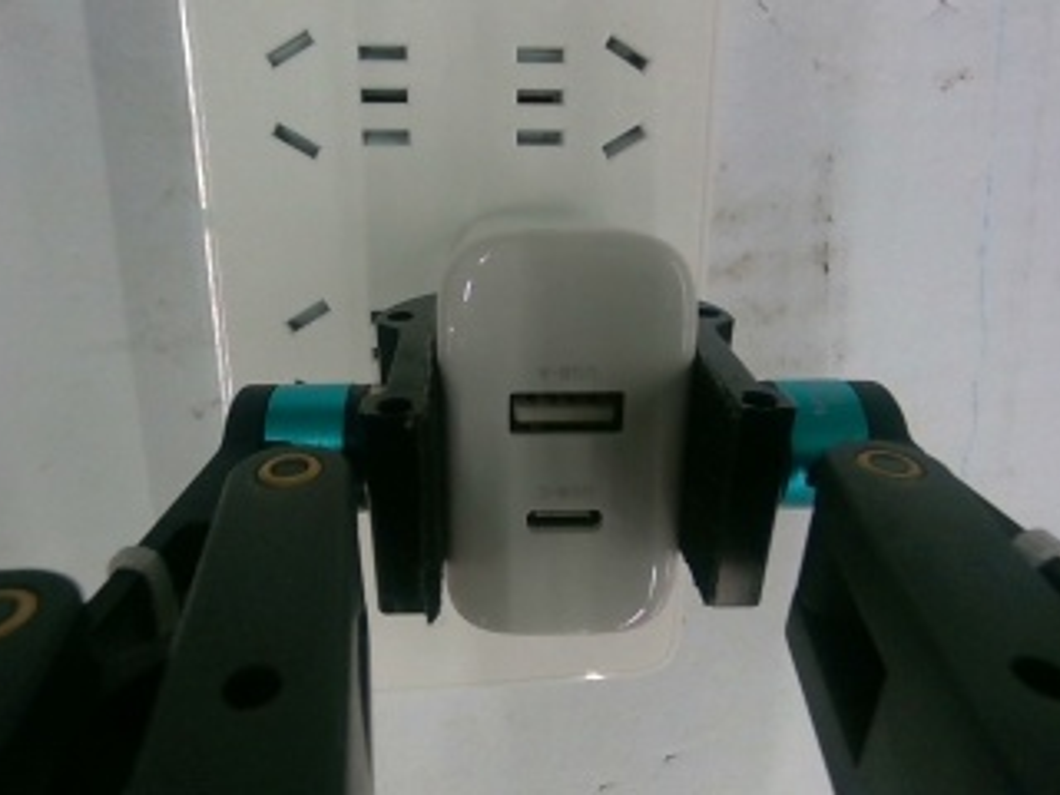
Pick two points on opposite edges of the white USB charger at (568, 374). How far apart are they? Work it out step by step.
Real span ≈ 5.6 cm
Edge pixels: (568, 233), (568, 634)
Span in pixels = 634 - 233 = 401 px
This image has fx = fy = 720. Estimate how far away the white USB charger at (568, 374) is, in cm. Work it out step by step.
Distance from the camera = focal length * real span / span in pixels = 720 * 5.6 / 401 = 10.1 cm
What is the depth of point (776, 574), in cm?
18.2
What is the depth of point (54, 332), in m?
0.148
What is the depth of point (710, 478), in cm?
8.8
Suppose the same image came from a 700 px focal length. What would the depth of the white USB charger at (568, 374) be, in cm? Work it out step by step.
Distance from the camera = focal length * real span / span in pixels = 700 * 5.6 / 401 = 9.8 cm
